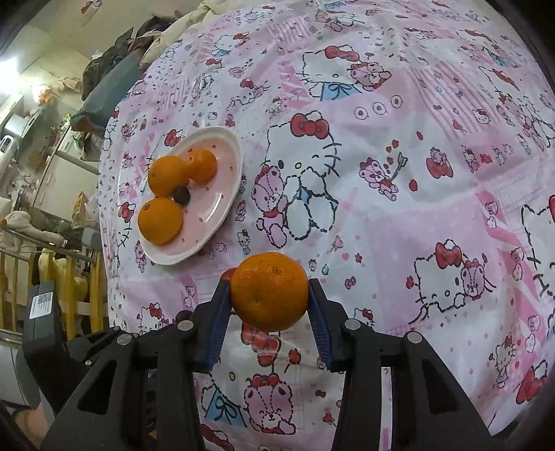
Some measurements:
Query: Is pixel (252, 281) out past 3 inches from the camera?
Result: yes
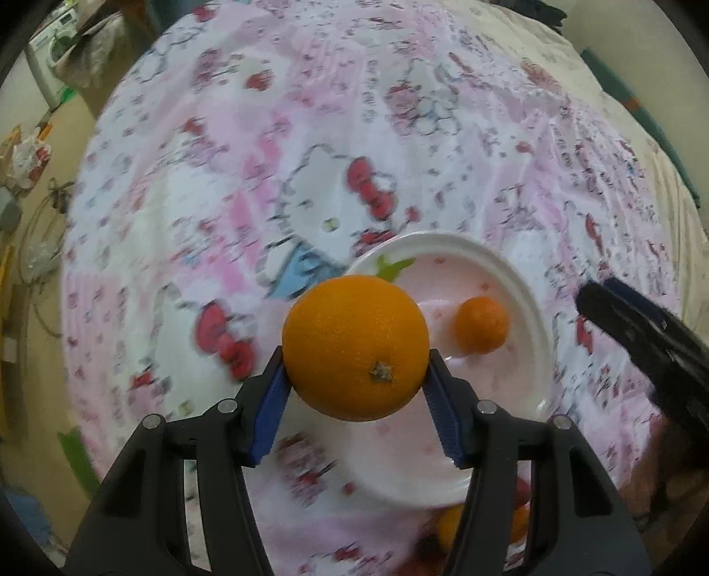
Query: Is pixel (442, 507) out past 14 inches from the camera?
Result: no
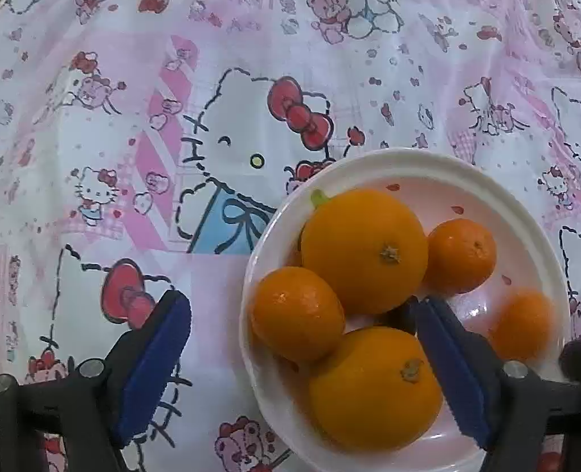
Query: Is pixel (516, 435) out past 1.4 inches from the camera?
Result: yes
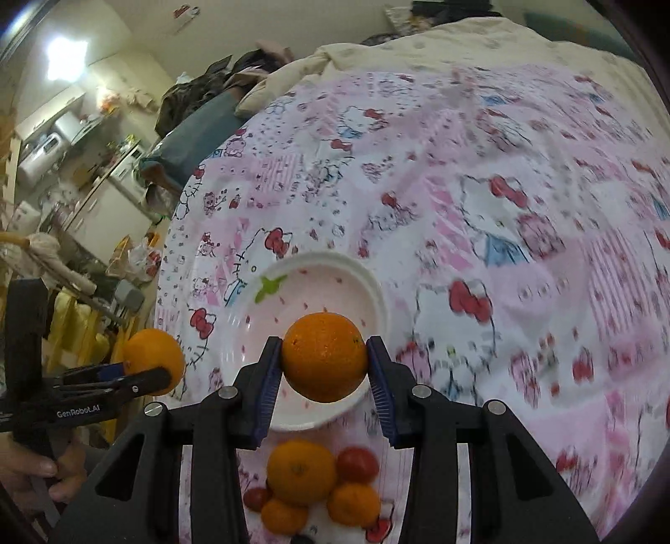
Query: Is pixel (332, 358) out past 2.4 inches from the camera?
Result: yes
